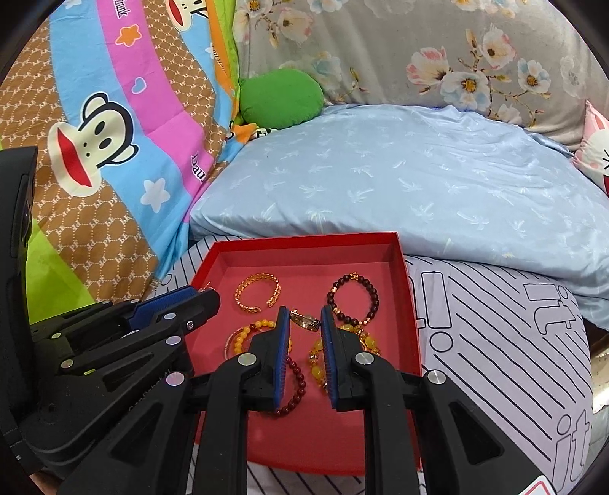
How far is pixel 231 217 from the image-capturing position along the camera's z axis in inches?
15.01

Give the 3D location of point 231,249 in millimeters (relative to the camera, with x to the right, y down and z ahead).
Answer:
(-101, -9, 310)

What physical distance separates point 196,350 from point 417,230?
307mm

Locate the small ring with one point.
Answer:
[305, 322]

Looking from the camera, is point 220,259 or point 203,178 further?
point 203,178

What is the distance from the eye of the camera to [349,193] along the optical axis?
1.174ft

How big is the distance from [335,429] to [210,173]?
21.52 inches

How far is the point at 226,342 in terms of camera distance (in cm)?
24.2

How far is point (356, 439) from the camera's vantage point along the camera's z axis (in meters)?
0.149

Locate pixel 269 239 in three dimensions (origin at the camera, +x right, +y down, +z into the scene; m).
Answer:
(-0.045, -0.021, 0.289)

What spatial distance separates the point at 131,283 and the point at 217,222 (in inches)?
7.38

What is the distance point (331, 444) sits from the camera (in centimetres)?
15.0

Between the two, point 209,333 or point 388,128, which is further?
point 388,128

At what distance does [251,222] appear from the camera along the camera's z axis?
0.365m

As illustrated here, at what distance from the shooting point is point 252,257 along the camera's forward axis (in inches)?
12.35

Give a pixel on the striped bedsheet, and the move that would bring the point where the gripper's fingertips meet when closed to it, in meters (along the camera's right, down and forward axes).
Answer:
(495,343), offset (0.196, 0.054, 0.044)

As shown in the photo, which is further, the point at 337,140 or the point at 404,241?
the point at 337,140

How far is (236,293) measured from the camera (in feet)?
0.934

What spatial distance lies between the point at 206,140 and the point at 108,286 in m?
0.395
